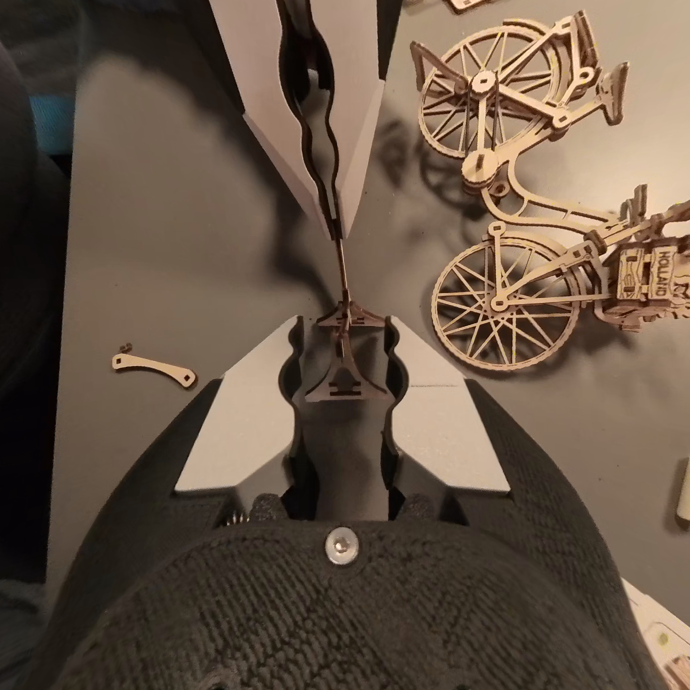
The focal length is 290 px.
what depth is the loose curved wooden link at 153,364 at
approximately 17.3 cm
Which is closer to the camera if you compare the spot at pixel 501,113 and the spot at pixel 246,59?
the spot at pixel 246,59
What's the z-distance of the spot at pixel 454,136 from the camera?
approximately 18.7 cm
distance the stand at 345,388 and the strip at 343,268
approximately 6.4 cm
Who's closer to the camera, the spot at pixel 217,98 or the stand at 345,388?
the stand at 345,388
